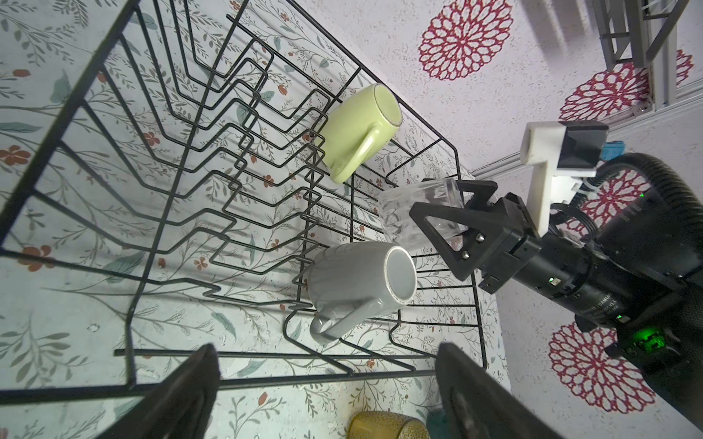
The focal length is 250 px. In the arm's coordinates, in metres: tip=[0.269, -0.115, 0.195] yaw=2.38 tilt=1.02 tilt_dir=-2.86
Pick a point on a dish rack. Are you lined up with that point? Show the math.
Dish rack: at (189, 93)
Spot straight below the gripper: (210, 333)
Error right in the picture ≈ -0.060 m
Error up in the picture ≈ 0.233 m
Picture right, in the arm's axes = (cos(yaw), sin(yaw)) = (cos(2.38), sin(2.38)) = (-0.724, 0.690)
Picture up, in the arm's axes = (-sin(yaw), cos(yaw)) = (-0.690, -0.724)
Move = error right × picture right + error up × picture up = -0.060 × (-0.724, 0.690) + 0.233 × (-0.690, -0.724) = (-0.117, -0.210) m
New position = tip + move = (0.269, -0.115) + (-0.117, -0.210) = (0.152, -0.325) m
Distance to move = √((-0.117)² + (-0.210)²) = 0.240 m
Lined up (within 0.02 m)? 0.240 ≥ 0.02, so no
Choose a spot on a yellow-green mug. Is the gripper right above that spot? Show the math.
Yellow-green mug: at (362, 124)
Spot straight below the gripper: (210, 333)
Error right in the picture ≈ 0.110 m
Error up in the picture ≈ 0.215 m
Picture right, in the arm's axes = (cos(yaw), sin(yaw)) = (cos(2.38), sin(2.38)) = (-0.724, 0.690)
Picture up, in the arm's axes = (-sin(yaw), cos(yaw)) = (-0.690, -0.724)
Move = error right × picture right + error up × picture up = 0.110 × (-0.724, 0.690) + 0.215 × (-0.690, -0.724) = (-0.228, -0.080) m
New position = tip + move = (0.269, -0.115) + (-0.228, -0.080) = (0.041, -0.195) m
Distance to move = √((-0.228)² + (-0.080)²) = 0.242 m
Lined up (within 0.02 m)? 0.242 ≥ 0.02, so no
